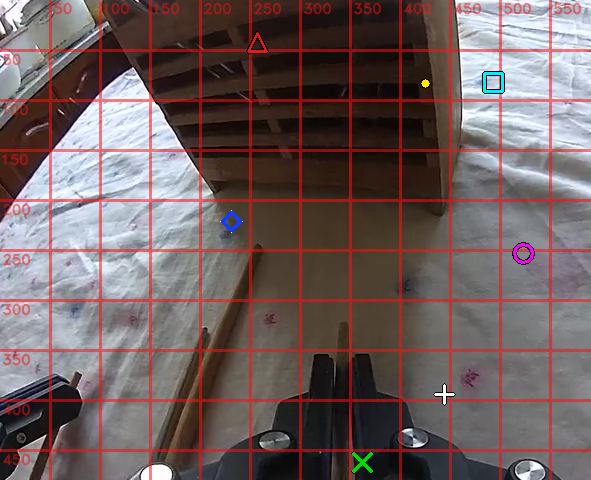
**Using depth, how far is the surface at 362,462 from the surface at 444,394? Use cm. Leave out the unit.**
6

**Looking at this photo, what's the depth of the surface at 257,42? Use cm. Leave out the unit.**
13

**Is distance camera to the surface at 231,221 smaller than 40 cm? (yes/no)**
yes

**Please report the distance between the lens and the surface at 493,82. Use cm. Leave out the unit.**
22

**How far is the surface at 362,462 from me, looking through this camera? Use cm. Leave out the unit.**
7

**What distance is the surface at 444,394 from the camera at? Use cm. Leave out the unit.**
11

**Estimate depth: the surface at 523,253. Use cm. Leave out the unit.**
13

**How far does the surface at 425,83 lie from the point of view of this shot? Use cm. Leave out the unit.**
12

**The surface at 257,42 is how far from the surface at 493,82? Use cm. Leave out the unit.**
17

